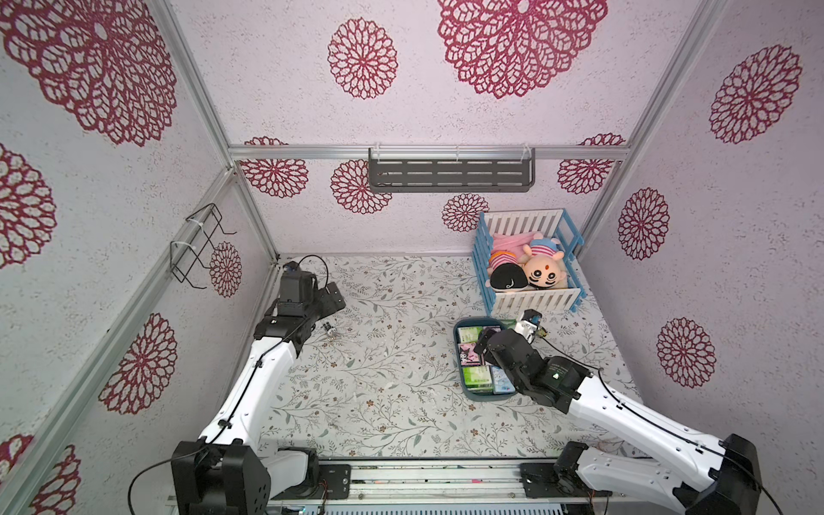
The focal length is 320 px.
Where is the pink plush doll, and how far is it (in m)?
(506, 274), 1.030 m
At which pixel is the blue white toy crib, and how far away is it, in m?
(491, 222), 1.098 m
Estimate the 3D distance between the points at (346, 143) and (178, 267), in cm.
55.3
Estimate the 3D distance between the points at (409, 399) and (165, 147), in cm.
85.8
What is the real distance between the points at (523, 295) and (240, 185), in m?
0.961
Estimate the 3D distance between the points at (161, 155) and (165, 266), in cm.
25.3
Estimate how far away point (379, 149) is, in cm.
93.2
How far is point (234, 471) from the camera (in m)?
0.384
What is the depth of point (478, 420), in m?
0.853
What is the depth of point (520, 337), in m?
0.573
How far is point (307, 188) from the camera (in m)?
1.061
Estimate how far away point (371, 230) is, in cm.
119.7
